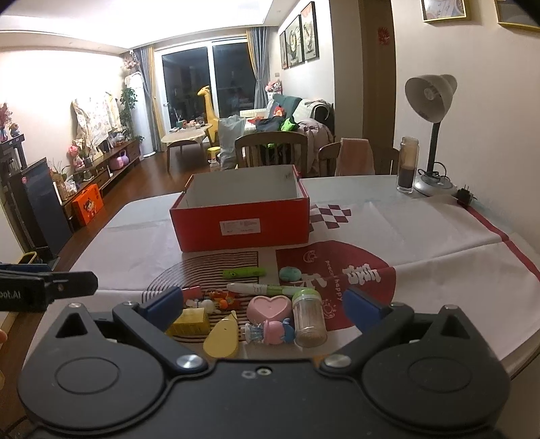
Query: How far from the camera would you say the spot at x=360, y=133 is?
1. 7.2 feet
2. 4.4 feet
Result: 1. 7.2 feet
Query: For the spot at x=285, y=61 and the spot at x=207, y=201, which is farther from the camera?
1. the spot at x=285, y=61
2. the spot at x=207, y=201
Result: 1. the spot at x=285, y=61
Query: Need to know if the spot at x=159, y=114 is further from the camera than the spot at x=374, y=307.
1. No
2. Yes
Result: 2. Yes
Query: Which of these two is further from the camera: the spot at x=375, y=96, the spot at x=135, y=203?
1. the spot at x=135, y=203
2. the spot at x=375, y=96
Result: 2. the spot at x=375, y=96
